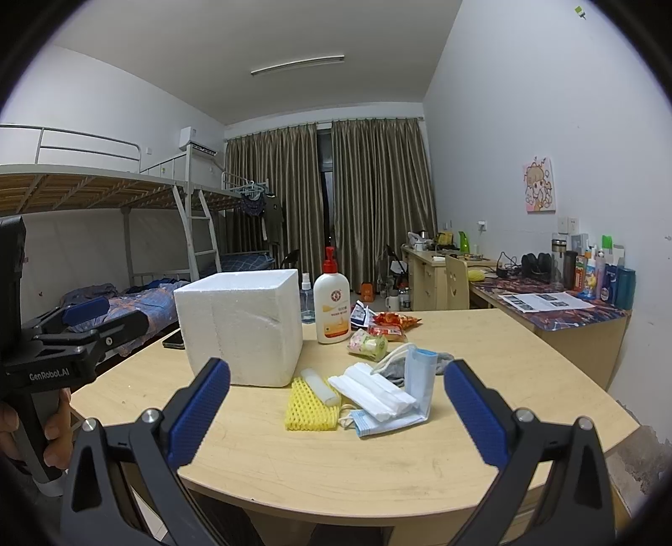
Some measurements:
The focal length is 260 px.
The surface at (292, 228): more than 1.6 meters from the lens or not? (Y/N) Y.
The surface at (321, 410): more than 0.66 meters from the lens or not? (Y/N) N.
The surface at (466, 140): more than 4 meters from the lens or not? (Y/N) N.
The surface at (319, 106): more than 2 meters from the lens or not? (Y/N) Y.
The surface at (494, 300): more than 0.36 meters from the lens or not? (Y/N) Y.
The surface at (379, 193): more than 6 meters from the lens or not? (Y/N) N.
